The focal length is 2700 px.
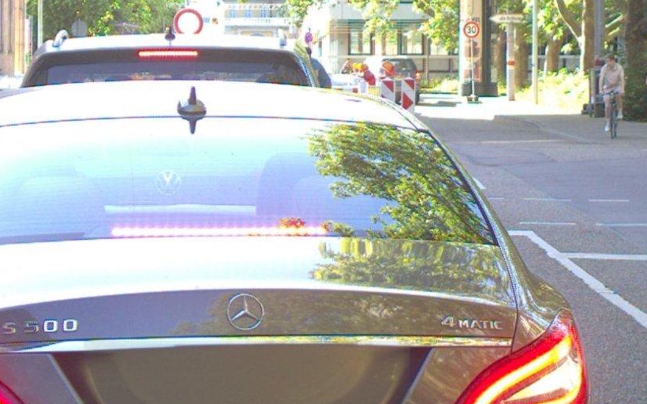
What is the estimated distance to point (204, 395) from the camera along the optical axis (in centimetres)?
572

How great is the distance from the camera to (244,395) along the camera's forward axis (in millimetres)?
5714

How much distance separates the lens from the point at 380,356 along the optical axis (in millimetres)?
5747

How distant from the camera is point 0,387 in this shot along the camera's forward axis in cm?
570

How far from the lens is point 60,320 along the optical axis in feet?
18.6

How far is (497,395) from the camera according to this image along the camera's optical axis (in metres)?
5.81

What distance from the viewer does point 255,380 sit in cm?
568

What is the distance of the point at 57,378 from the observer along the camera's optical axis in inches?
223

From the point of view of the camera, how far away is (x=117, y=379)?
570 centimetres

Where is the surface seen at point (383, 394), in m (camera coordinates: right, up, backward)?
(0.12, -0.40, -5.65)

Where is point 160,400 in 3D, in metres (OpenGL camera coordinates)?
(-0.34, -0.42, -5.73)
